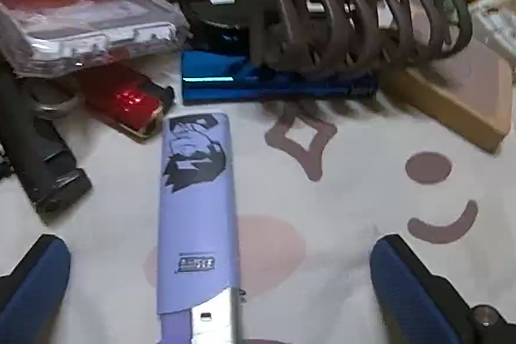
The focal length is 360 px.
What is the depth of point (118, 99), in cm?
12.6
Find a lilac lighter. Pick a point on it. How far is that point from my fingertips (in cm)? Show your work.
Where the fingertips would meet: at (216, 230), depth ≈ 13.1 cm
Lilac lighter: at (199, 233), depth ≈ 9.9 cm
Ahead = object depth − fingertip depth = 9.9 − 13.1 = -3.2 cm
Right of the fingertips ≈ -0.5 cm
Down from the fingertips ≈ -0.7 cm
Straight-line distance = √(ahead² + right² + down²) = √((-3.2)² + (-0.5)² + (-0.7)²) = 3.3 cm
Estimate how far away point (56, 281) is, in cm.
9.1
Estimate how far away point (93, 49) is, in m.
0.11
